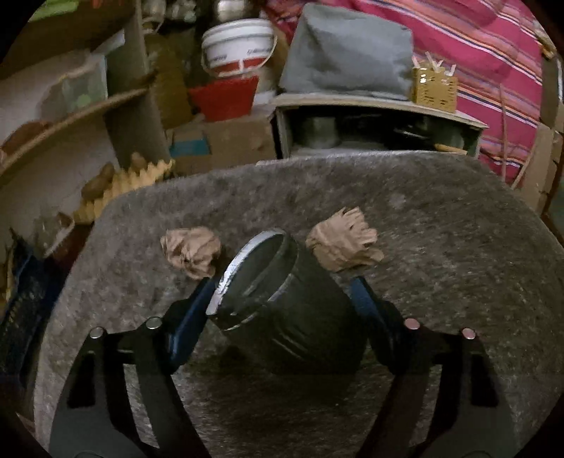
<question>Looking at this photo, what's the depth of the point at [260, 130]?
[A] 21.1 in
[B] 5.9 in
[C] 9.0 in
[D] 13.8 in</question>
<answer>A</answer>
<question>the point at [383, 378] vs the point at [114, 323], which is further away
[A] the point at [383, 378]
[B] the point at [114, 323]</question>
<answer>B</answer>
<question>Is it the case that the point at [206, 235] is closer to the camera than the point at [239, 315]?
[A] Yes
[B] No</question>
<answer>B</answer>
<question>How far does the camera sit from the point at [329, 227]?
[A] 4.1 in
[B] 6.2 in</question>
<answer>B</answer>
